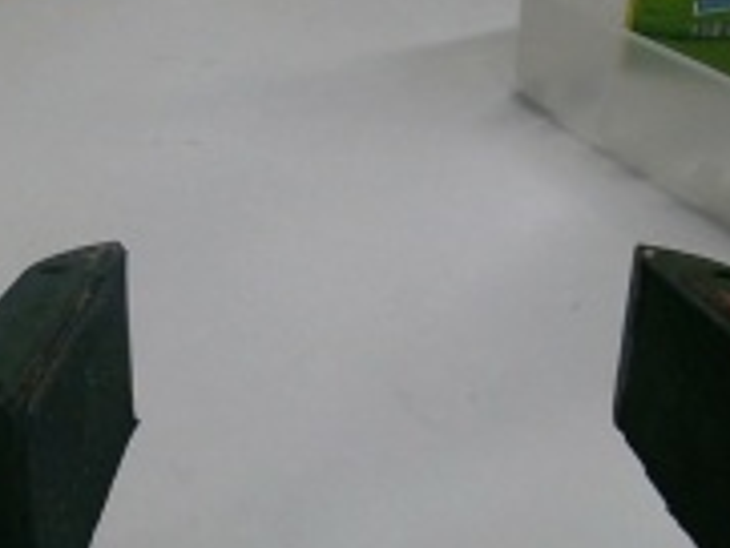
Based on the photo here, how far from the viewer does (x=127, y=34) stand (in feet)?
1.32

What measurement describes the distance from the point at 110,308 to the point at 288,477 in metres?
0.13

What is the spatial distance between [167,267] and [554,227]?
134 millimetres

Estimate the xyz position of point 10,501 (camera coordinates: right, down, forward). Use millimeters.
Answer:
(-28, 18, 67)

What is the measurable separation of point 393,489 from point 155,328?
8.5cm

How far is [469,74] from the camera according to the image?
15.72 inches

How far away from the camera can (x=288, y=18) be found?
0.43m

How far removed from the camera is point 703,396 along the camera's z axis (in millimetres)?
89

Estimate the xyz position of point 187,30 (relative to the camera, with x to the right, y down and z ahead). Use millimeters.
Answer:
(-85, -117, 411)

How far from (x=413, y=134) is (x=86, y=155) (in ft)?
0.42

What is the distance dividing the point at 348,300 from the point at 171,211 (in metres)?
0.07

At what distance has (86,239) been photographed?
0.917 feet

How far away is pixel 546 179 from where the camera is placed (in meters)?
0.34

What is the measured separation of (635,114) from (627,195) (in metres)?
0.03

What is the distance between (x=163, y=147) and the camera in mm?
328

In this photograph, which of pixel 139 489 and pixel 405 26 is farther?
pixel 405 26

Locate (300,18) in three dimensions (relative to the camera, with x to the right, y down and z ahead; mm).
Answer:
(-33, -128, 433)

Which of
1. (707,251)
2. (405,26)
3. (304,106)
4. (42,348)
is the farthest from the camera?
(405,26)

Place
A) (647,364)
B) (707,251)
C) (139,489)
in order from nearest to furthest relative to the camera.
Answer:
1. (647,364)
2. (139,489)
3. (707,251)

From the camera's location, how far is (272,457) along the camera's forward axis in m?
0.22

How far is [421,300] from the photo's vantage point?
272 millimetres

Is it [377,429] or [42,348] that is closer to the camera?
[42,348]

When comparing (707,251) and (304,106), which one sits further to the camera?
(304,106)
